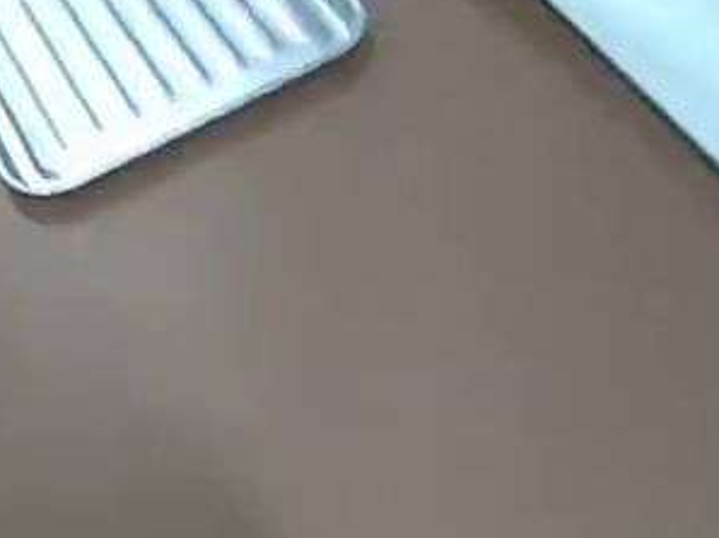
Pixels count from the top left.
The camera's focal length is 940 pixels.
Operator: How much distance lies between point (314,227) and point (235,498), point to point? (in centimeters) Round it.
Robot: roughly 13 cm
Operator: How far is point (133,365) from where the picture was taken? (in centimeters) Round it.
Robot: roughly 38 cm
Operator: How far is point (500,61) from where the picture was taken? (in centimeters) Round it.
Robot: roughly 47 cm
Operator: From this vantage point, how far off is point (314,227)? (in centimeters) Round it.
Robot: roughly 42 cm
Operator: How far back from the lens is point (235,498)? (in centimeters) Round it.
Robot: roughly 36 cm
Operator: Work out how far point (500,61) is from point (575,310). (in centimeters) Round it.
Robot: roughly 14 cm
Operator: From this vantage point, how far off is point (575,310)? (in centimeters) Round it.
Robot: roughly 40 cm
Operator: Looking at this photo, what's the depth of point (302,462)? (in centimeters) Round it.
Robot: roughly 37 cm
